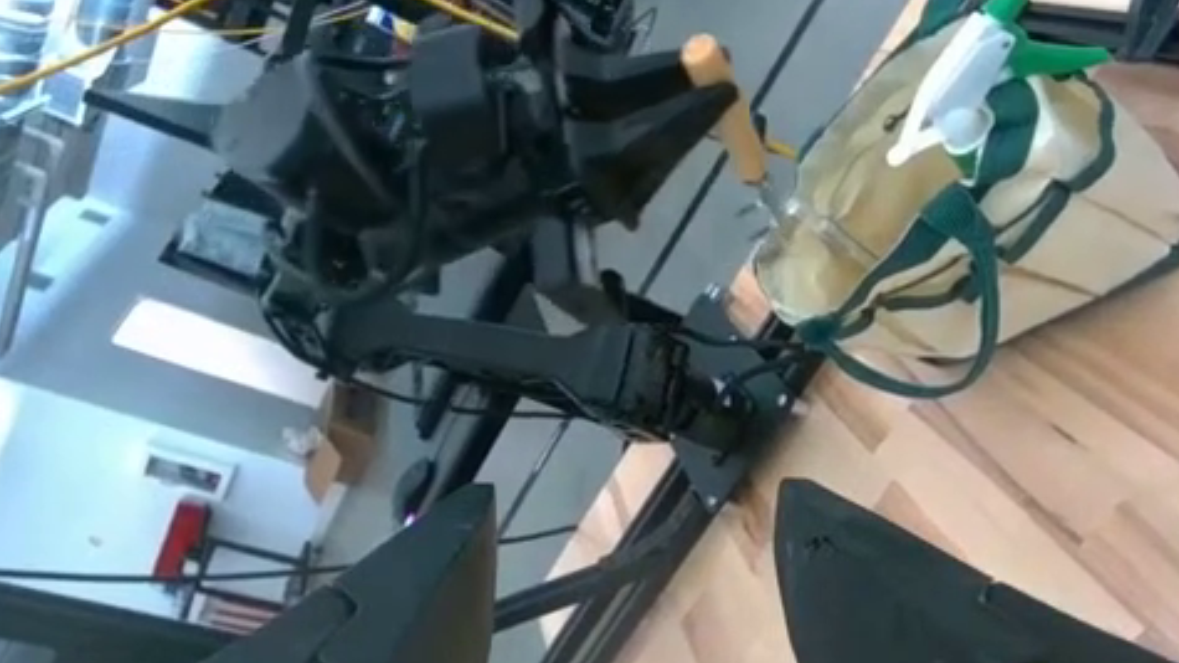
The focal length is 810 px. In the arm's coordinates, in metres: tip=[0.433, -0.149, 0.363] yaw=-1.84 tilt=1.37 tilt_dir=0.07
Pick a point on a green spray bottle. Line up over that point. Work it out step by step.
Green spray bottle: at (979, 50)
Going straight down, the gripper lands: right of the picture
Offset right in the picture ≈ 0.045 m, ignoring height (the point only appears left of the landing spot because of the viewpoint)
Offset up in the picture ≈ 0.314 m
Picture right, in the arm's axes = (cos(yaw), sin(yaw)) = (cos(-1.84), sin(-1.84)) = (-0.266, -0.964)
Picture up, in the arm's axes = (-sin(yaw), cos(yaw)) = (0.964, -0.266)
Move = offset right × picture right + offset up × picture up = 0.045 × (-0.266, -0.964) + 0.314 × (0.964, -0.266) = (0.291, -0.127) m
New position = tip + move = (0.433, -0.149) + (0.291, -0.127) = (0.724, -0.276) m
Distance to move = √(0.291² + (-0.127)²) = 0.318 m
Lined up before the move (within 0.02 m)? 0.318 ≥ 0.02, so no
